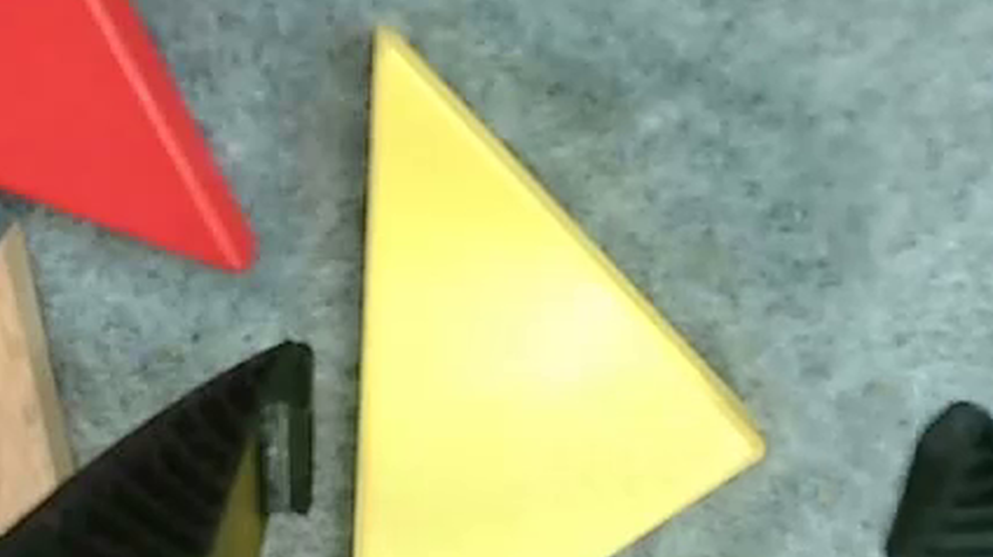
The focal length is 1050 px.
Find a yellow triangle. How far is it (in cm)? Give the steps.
Location: (544, 422)
Endpoints: (361, 372), (724, 387)
Size in the image = √((724 − 361)² + (387 − 372)²) = 363 px
True size ≈ 4.2 cm
Distance = focal length × true size / size in the image = 1050 × 4.2 / 363 = 12.1 cm
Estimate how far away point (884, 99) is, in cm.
11.8
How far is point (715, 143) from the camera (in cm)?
12.0
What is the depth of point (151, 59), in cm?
11.1
